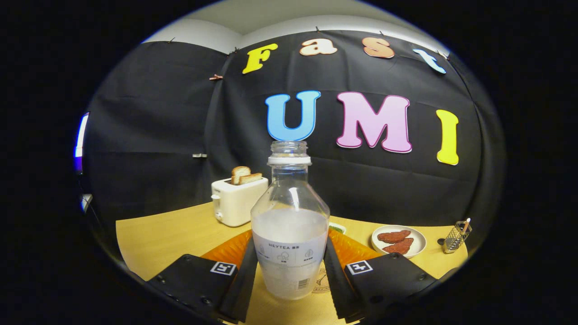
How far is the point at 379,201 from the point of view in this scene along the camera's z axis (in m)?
0.55

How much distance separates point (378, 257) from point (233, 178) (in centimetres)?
50.5

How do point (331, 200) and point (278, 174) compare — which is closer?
point (278, 174)

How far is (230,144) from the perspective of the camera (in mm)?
923

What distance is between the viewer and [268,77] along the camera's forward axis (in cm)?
74.0

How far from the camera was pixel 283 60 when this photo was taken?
681 mm

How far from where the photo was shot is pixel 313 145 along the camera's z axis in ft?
2.19

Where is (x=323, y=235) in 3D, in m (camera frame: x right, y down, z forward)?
(0.022, 0.056, 0.096)

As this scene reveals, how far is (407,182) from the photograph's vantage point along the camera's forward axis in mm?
490

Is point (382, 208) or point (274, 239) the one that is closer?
point (274, 239)

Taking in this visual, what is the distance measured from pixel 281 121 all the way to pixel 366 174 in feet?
1.67

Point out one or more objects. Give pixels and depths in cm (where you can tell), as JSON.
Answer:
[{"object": "round tan coaster", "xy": [321, 282]}, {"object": "cream toaster", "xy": [234, 200], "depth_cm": 42.4}, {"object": "bottle", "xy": [289, 225], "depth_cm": 8.9}, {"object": "small metal wire rack", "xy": [456, 237]}, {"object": "yellow table", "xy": [158, 239]}, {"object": "white plate", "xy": [417, 246]}]

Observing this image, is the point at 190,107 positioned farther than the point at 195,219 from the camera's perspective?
Yes

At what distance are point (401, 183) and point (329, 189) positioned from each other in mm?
331

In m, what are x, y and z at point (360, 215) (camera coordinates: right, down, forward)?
(0.306, 0.248, 0.597)

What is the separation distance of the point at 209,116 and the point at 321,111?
0.84 metres

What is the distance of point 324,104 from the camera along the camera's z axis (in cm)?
62.0

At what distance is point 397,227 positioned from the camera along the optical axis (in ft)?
1.25
